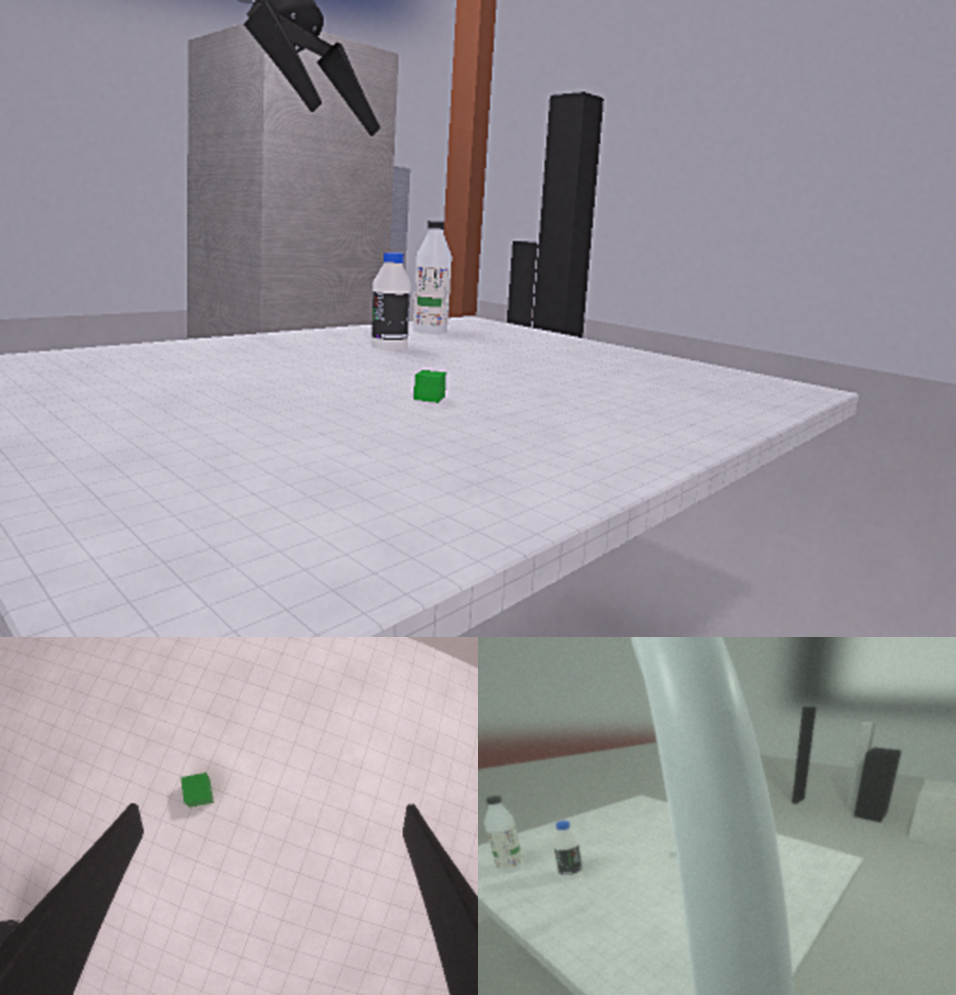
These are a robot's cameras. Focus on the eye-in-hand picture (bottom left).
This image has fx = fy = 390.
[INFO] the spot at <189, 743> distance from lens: 0.442 m
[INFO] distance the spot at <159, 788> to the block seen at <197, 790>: 0.058 m
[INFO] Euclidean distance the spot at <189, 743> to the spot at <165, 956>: 0.245 m
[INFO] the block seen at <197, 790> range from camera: 0.405 m
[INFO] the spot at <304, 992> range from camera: 0.394 m
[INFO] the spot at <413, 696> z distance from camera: 0.432 m
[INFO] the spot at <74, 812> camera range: 0.441 m
